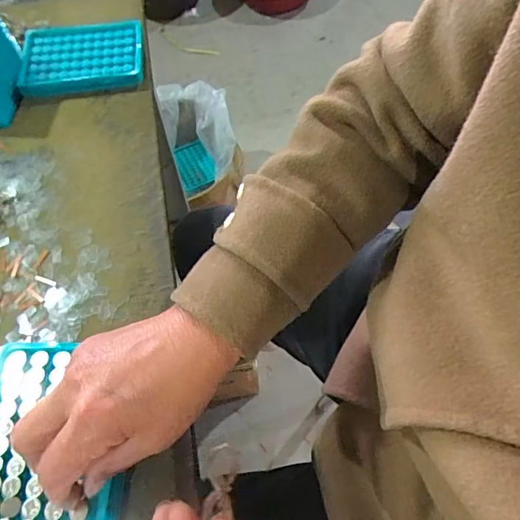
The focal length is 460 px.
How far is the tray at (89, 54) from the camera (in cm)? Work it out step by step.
Edges: (21, 65), (143, 53)
Real size: about 13.8 cm
Size in the image = sqrt((143 - 21)^2 + (65 - 53)^2) = 123 px
Distance = focal length * real size / size in the image = 460 * 13.8 / 123 = 51.6 cm
